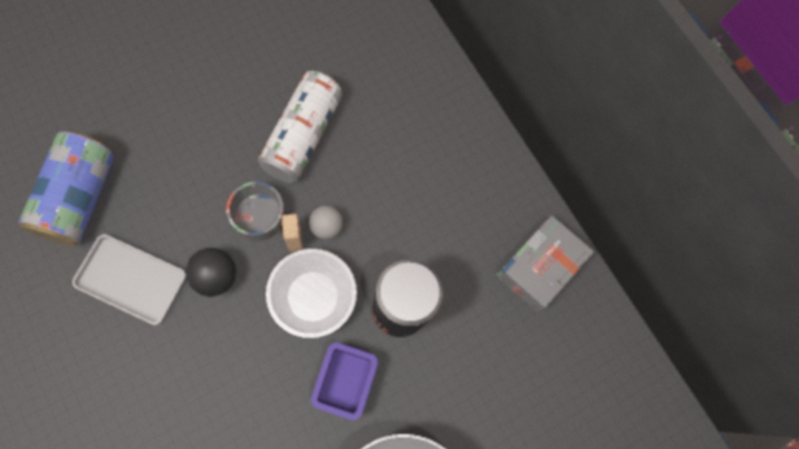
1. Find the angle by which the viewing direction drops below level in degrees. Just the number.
72
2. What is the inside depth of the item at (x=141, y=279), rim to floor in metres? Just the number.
0.01
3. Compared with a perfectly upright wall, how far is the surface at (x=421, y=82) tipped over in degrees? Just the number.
90
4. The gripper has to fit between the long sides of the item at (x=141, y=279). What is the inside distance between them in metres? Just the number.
0.07
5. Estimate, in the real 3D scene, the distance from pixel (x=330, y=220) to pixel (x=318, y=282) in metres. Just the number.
0.08
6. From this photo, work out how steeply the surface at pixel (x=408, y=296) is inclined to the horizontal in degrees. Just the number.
0
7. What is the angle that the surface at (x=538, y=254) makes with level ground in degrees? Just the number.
0
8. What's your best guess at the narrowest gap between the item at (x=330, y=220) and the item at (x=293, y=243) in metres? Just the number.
0.01
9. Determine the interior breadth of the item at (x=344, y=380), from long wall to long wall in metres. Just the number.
0.04
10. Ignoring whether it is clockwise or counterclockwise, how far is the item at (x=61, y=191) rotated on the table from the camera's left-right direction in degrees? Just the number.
76
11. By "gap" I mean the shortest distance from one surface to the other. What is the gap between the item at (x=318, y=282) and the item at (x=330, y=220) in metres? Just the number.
0.02
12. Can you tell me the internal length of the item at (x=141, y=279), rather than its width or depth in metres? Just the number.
0.11
